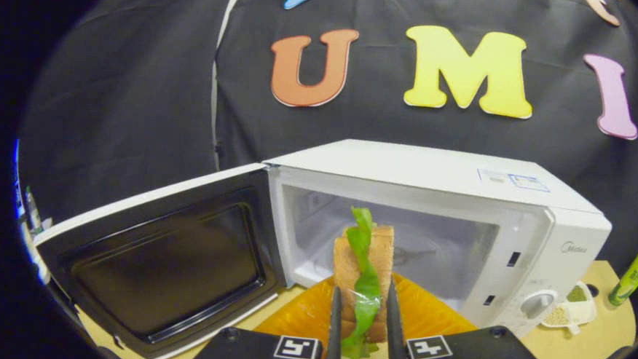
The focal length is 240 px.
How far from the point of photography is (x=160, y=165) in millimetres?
827

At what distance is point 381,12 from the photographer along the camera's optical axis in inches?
19.78

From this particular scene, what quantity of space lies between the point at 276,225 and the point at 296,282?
0.143 meters

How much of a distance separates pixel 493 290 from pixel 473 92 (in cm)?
53.1

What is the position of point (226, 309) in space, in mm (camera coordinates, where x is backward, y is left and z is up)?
(-287, 152, -222)

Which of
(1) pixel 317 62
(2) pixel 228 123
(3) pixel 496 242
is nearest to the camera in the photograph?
(3) pixel 496 242

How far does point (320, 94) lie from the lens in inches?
25.05

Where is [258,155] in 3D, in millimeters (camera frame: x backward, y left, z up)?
(-758, 204, 90)

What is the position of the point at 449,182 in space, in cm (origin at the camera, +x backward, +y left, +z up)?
(-22.3, -13.9, -0.3)

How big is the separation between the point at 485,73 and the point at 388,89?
0.905 feet

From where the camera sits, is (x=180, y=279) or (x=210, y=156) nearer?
(x=180, y=279)

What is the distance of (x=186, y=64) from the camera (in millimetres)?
666

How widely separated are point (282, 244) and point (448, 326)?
1.030 ft

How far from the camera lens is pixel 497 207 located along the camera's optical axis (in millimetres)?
169

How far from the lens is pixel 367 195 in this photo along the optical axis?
0.245m

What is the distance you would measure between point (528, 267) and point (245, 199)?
34.6cm

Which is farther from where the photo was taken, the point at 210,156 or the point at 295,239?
the point at 210,156

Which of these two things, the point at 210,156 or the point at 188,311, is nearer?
the point at 188,311

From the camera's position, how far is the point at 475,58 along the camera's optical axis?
433 mm

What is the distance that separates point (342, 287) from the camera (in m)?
0.119

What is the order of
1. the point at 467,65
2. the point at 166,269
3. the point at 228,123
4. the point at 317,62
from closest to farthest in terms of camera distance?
1. the point at 166,269
2. the point at 467,65
3. the point at 317,62
4. the point at 228,123

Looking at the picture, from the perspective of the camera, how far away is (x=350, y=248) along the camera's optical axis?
126mm

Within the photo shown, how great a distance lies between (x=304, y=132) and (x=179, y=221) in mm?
516
